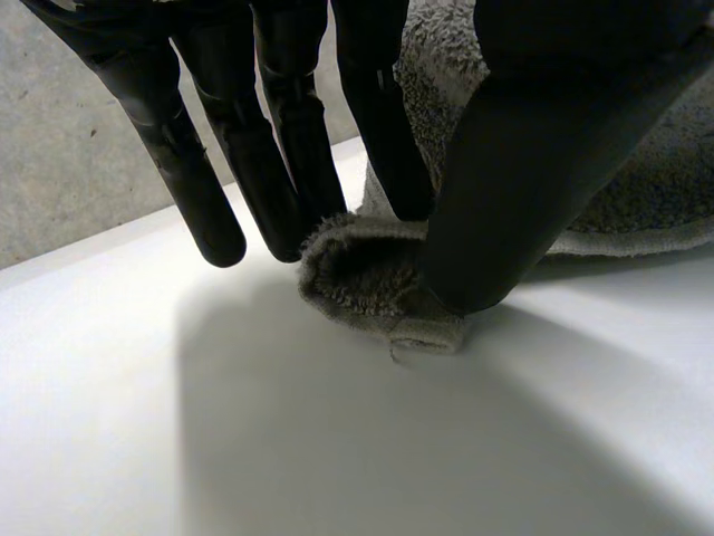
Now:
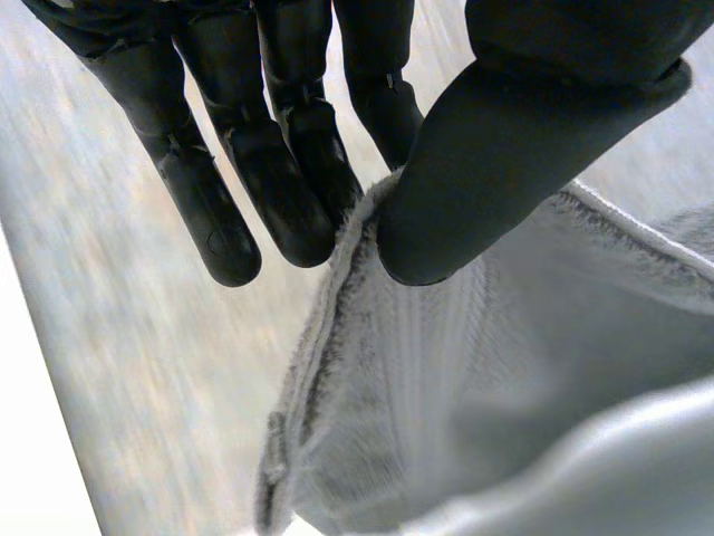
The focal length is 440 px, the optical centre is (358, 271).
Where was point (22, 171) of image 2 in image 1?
out of view
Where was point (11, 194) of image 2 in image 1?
out of view
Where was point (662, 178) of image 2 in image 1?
out of view
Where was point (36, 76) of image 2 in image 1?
out of view
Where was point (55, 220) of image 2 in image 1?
out of view
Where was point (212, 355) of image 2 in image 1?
out of view
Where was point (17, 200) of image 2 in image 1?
out of view
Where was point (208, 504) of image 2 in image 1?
out of view
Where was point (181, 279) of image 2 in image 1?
out of view
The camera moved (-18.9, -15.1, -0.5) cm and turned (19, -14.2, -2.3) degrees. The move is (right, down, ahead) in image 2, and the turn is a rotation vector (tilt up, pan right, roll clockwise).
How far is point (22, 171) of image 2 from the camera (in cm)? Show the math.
Same point in image 1: out of view, so can't triangulate
Depth: about 50.2 cm
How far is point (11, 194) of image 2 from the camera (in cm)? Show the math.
Same point in image 1: out of view, so can't triangulate
Depth: about 50.0 cm
